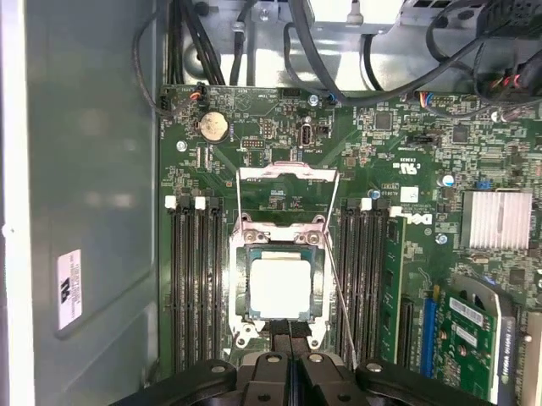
If you measured straight from the cpu at pixel (280,288) to the green motherboard at pixel (254,135) with a ruler, what would you get? Use centimeters.
Answer: 11.4
How far is the surface at (170,290) away from the surface at (44,318)? Use centimeters.
Answer: 12.9
Could you estimate how far the surface at (170,290) is from the camera? Use centimeters.
Answer: 25.1
How much distance separates the camera from the cpu at pixel (280,288)? Use centimeters.
Answer: 24.7
Report the depth value at the green motherboard at pixel (254,135). Use centimeters.
Answer: 24.7
I need to know which of the surface at (427,63) and the surface at (305,365) is farther from the camera.
Answer: surface at (427,63)
